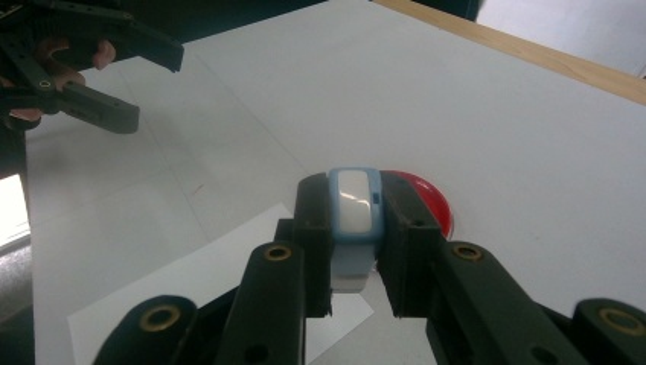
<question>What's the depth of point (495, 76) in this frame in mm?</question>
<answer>358</answer>
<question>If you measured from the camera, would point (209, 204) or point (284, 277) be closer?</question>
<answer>point (284, 277)</answer>
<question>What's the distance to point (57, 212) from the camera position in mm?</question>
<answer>256</answer>
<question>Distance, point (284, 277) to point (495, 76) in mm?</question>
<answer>378</answer>
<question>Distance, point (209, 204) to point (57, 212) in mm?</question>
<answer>120</answer>
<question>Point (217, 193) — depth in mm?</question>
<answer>261</answer>
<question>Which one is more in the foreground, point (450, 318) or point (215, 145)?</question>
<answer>point (450, 318)</answer>
